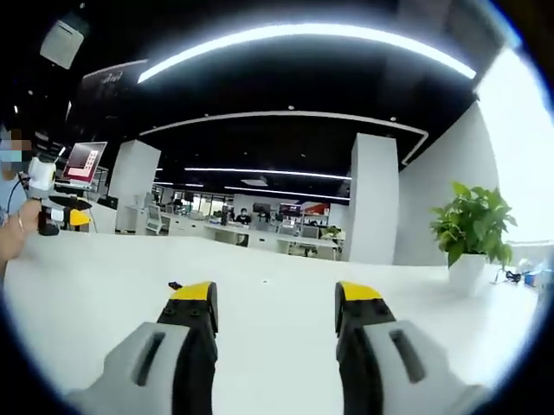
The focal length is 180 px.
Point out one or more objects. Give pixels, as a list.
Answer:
- potted green plant (472, 226)
- table (95, 277)

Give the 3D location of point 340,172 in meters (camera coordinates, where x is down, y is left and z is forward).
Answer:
(-0.821, -1.554, 4.173)

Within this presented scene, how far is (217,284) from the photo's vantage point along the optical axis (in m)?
0.399

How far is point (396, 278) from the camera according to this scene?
571mm

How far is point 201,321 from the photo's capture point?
66 millimetres

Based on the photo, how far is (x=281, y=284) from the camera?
0.486 m

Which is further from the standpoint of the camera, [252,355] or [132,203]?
[132,203]

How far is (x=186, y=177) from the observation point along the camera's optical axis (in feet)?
15.002

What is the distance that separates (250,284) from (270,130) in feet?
10.253

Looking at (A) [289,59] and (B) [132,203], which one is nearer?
(A) [289,59]

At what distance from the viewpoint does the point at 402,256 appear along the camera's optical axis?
2.577 metres

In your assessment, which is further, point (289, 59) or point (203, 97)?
point (203, 97)

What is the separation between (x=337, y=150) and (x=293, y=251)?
8.098 ft

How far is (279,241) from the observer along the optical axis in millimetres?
2467

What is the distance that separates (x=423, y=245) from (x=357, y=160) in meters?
1.690

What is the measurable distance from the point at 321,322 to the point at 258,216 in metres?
3.923

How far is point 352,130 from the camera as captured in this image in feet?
8.621

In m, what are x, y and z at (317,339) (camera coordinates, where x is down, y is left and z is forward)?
(0.201, -0.062, 0.217)
